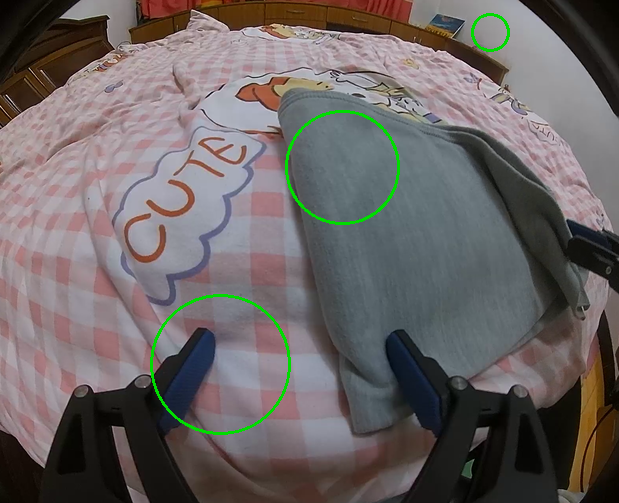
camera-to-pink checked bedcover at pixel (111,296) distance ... 94 millimeters
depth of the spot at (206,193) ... 121 millimeters
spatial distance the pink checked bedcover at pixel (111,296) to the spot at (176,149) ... 110 millimeters
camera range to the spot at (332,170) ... 116 millimeters
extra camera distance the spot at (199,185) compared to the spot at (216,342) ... 25 millimeters
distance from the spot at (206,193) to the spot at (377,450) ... 155 millimeters
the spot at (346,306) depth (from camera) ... 97 millimeters
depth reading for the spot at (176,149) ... 145 millimeters
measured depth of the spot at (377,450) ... 78 millimeters
